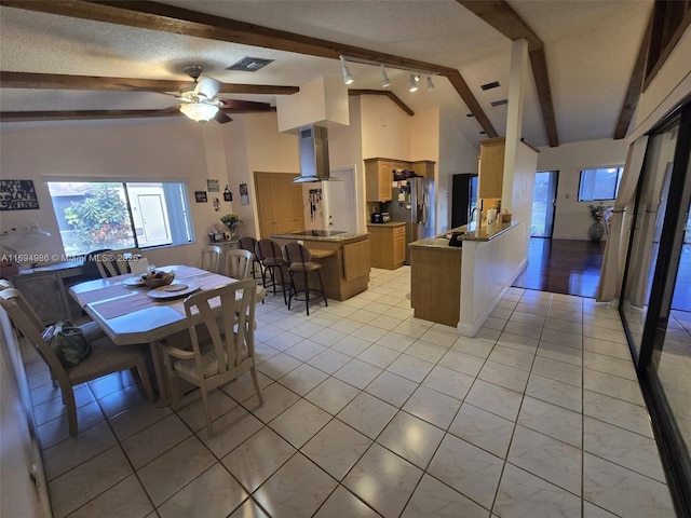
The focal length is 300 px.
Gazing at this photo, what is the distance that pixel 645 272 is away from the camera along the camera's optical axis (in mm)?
3088

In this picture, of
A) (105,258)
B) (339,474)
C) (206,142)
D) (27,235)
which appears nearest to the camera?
(339,474)

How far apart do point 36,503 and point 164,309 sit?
1.08m

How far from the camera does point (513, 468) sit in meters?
1.60

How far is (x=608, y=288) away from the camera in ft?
11.7

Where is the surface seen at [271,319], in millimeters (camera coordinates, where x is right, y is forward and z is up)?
(-923, 3684, -761)

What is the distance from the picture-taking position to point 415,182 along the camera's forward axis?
589 centimetres

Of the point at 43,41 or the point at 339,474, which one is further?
the point at 43,41

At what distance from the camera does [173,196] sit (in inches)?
220

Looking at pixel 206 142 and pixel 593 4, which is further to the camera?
pixel 206 142

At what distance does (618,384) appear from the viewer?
221 centimetres

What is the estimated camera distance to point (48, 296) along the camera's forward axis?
370cm

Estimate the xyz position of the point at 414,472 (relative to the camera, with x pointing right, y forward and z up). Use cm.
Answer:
(37, 161, -116)

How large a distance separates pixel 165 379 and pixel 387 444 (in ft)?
5.44

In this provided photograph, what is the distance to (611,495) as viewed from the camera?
56.8 inches

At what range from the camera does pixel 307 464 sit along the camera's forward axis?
1.68 m

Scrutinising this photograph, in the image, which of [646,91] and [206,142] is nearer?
[646,91]

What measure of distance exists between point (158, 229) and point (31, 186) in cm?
173

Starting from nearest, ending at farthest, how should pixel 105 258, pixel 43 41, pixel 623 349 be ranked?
pixel 43 41, pixel 623 349, pixel 105 258

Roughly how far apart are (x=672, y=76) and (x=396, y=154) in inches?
178

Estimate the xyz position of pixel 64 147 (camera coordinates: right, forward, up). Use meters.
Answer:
(-3.99, 4.19, 1.59)

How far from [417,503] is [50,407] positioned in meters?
2.70

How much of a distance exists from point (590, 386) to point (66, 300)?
5.68 meters
